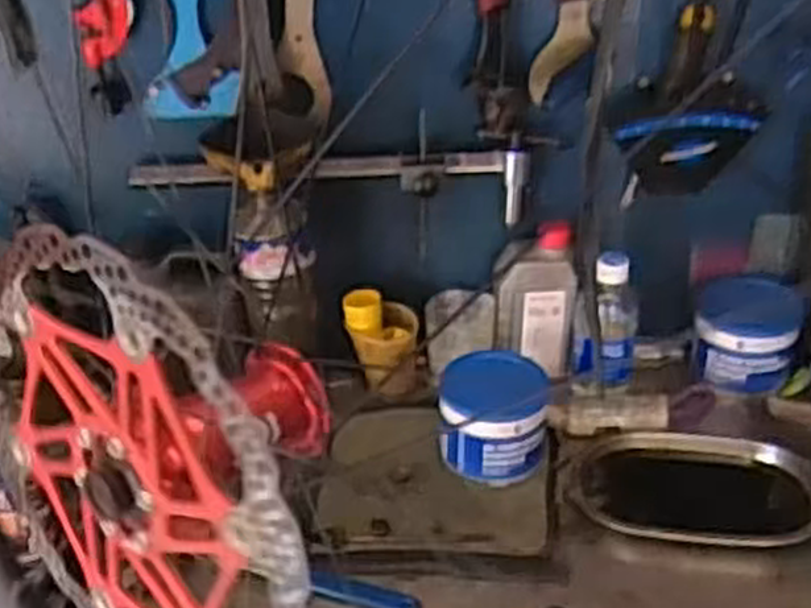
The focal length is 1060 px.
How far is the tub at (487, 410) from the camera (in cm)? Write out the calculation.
Edges: (493, 350), (493, 486)
Real size ≈ 13.3 cm
Size in pixels = 486 - 350 = 136 px
Distance from the camera = focal length * real size / size in pixels = 1060 * 13.3 / 136 = 103.7 cm
